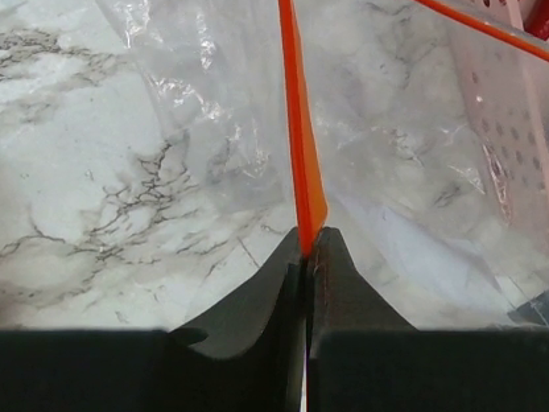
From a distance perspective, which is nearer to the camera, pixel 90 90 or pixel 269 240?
pixel 90 90

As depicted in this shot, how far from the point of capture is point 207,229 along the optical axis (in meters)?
0.311

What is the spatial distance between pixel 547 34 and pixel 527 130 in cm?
8.1

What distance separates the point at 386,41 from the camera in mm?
297

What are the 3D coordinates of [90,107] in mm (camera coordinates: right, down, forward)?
(-96, -52, 281)

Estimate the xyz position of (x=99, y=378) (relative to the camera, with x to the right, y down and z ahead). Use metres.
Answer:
(-0.010, 0.010, 0.033)

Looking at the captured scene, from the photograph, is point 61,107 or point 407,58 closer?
point 61,107

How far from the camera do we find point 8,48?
0.876 feet

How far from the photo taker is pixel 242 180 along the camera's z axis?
30.6 cm

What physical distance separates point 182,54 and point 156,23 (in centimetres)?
2.0

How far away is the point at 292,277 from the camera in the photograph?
10.3 centimetres

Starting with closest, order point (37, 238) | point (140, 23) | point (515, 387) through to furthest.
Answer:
point (515, 387)
point (140, 23)
point (37, 238)

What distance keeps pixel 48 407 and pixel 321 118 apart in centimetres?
28.1

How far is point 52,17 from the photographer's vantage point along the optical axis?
0.873 ft

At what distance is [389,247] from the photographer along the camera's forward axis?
336 mm

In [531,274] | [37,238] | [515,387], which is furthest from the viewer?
[531,274]

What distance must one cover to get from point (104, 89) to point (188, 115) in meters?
0.044

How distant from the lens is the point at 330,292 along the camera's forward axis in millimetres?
94

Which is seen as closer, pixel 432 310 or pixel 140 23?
pixel 140 23

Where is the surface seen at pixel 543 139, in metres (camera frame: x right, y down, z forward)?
(0.137, -0.034, 0.249)

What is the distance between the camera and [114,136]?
287mm

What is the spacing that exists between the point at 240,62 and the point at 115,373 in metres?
0.269

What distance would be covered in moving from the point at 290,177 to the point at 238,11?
0.099 metres
